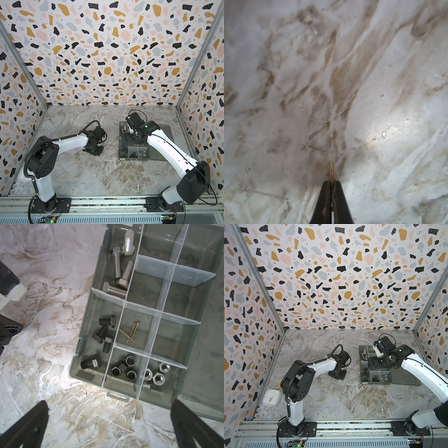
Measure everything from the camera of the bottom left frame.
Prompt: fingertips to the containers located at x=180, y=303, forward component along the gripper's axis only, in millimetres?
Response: Roughly 193 mm ahead of the tips.

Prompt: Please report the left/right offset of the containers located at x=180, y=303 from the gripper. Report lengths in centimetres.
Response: Around 14.6 cm right.

